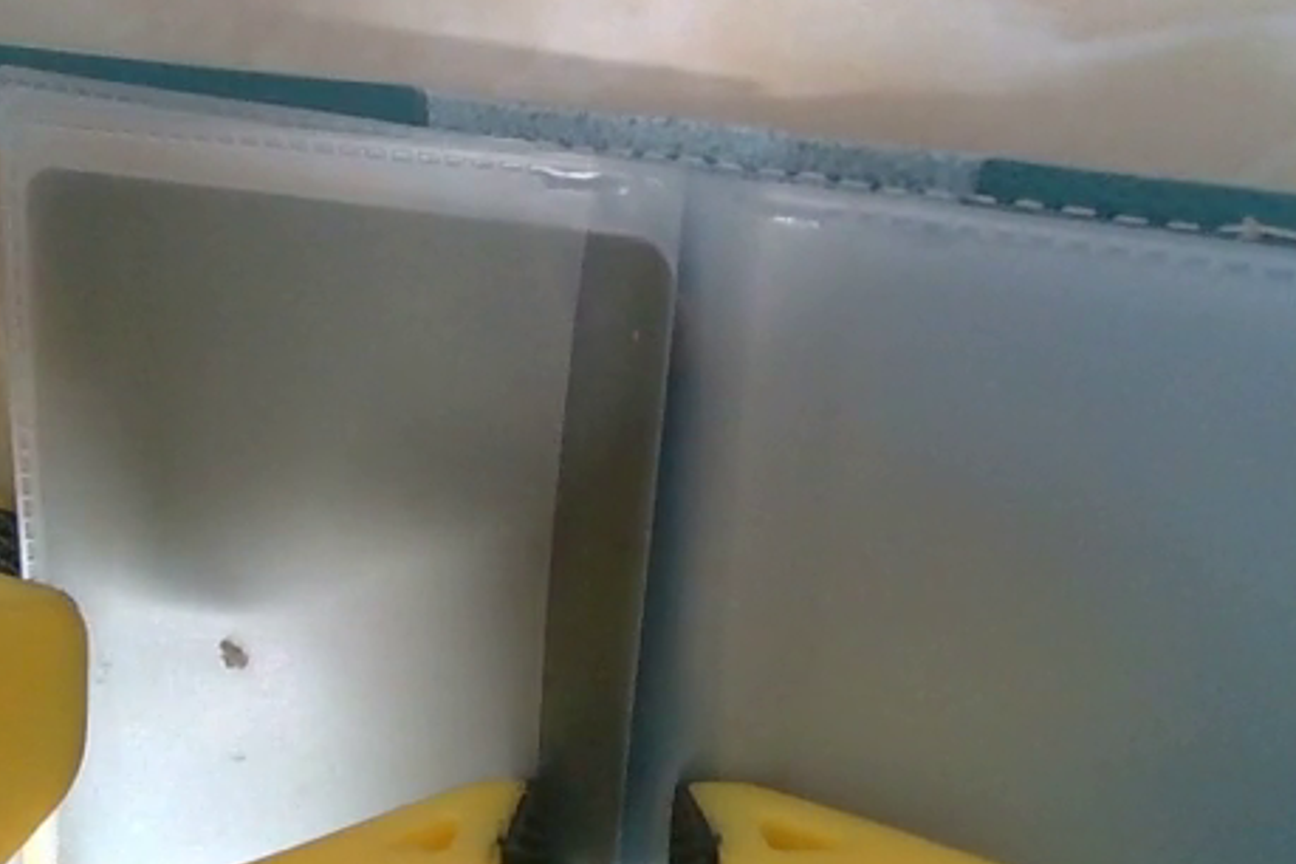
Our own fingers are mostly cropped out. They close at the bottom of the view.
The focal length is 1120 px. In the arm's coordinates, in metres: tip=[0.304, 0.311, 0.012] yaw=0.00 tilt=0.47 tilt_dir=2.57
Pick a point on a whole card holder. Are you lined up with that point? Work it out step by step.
Whole card holder: pixel (1255, 207)
Where the gripper would land: (617, 829)
Error right in the picture ~ 0.042 m
Error up in the picture ~ 0.052 m
Picture right, in the arm's axes = (cos(yaw), sin(yaw)) = (cos(0.00), sin(0.00)) = (1.000, 0.000)
Picture up, in the arm's axes = (-sin(yaw), cos(yaw)) = (0.000, 1.000)
Move = error right * picture right + error up * picture up = 0.042 * (1.000, 0.000) + 0.052 * (0.000, 1.000) = (0.042, 0.052) m
Target = tip + move = (0.304, 0.311) + (0.042, 0.052) = (0.346, 0.363) m
Distance to move = sqrt(0.042**2 + 0.052**2) = 0.067 m
Lined up (within 0.02 m)? 0.067 >= 0.02, so no
